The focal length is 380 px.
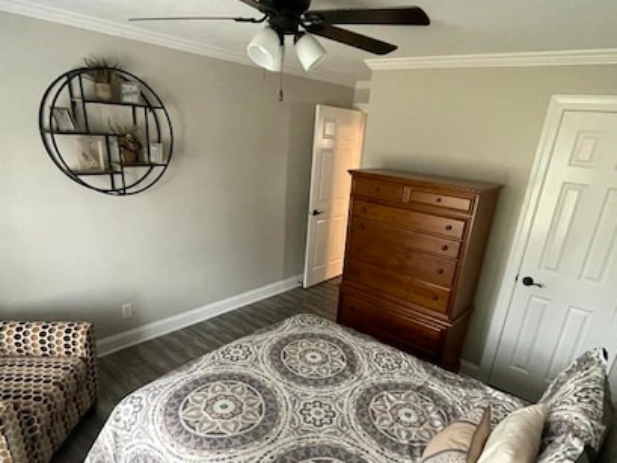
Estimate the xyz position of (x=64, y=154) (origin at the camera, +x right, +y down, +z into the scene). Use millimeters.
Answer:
(-1588, -478, 2632)

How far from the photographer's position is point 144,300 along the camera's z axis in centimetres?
327

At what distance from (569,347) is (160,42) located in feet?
11.9

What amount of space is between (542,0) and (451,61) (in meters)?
1.19

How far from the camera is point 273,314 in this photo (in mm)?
3968

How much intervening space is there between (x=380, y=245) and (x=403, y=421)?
1.44 metres

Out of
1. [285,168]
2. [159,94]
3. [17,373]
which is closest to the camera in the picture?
[17,373]

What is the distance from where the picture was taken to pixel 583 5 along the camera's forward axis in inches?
65.1

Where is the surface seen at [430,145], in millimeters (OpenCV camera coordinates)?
(945, -638, 3024)

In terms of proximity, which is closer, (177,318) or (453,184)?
(453,184)

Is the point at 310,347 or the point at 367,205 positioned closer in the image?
the point at 310,347

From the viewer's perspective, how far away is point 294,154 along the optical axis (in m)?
4.19

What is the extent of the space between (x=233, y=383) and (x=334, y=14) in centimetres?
160

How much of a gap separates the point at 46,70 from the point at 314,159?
2356 millimetres

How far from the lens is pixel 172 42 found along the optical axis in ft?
9.93

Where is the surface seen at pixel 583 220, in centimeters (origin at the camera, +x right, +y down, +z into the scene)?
(177, -5, 244)

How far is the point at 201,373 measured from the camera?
1.83 meters

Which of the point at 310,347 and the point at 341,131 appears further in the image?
the point at 341,131

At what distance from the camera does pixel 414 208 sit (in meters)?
2.63

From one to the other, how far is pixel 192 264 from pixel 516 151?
2786mm

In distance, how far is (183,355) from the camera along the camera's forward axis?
3130 mm

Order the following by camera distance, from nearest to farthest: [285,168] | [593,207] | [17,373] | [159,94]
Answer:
[17,373] < [593,207] < [159,94] < [285,168]

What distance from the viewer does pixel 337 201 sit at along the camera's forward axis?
467 cm
